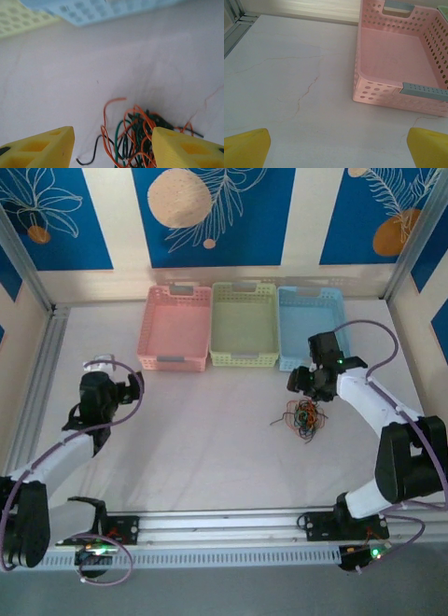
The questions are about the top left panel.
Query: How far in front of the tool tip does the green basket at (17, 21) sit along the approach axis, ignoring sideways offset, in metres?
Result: 0.107 m
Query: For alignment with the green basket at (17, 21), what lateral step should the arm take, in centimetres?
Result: left by 11.3 cm
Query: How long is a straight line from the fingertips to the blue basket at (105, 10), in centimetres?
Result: 12.0 cm
